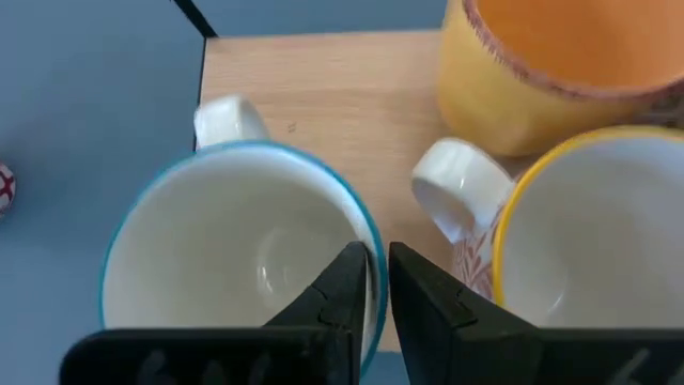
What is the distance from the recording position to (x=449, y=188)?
10.7 cm

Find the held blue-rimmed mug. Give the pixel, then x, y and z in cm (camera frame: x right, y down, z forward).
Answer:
[241,257], at (-4.2, 2.5, 14.0)

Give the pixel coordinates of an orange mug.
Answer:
(556, 64)

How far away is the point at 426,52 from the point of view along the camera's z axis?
0.213 meters

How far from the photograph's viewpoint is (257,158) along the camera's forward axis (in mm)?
110

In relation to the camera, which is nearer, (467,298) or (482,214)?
(467,298)

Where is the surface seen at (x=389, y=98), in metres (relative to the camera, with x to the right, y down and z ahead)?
(0.027, -0.059, 0.210)

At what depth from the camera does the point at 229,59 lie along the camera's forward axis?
22.5 cm

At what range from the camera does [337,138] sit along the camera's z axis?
209 millimetres

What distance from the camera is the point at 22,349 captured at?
250mm

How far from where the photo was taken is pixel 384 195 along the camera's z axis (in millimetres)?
201

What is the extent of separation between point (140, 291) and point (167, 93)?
0.703 ft

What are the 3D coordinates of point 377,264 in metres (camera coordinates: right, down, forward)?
(0.009, 0.019, 0.094)

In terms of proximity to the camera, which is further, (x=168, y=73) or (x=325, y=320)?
(x=168, y=73)

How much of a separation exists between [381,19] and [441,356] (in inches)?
10.45

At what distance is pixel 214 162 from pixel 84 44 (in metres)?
0.280

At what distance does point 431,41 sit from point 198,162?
0.168 metres

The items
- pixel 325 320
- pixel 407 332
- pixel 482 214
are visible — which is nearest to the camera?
pixel 325 320

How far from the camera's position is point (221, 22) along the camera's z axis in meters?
0.281

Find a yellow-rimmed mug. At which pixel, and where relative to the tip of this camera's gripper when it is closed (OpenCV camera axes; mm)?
(599, 235), offset (82, -5, 15)
